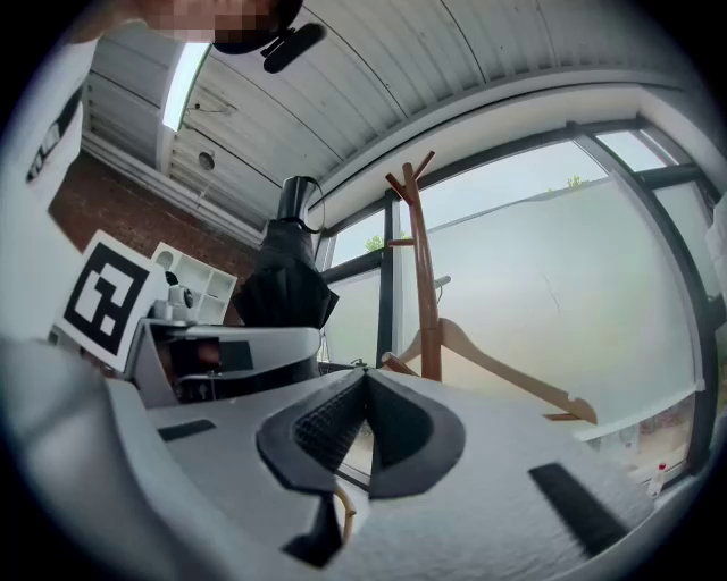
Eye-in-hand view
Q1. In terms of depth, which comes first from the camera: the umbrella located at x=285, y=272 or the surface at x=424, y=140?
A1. The umbrella located at x=285, y=272 is closest.

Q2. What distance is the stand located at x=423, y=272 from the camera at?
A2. 30 cm, roughly.

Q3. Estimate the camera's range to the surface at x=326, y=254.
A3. About 191 cm from the camera.

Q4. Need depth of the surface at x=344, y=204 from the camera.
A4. About 164 cm.

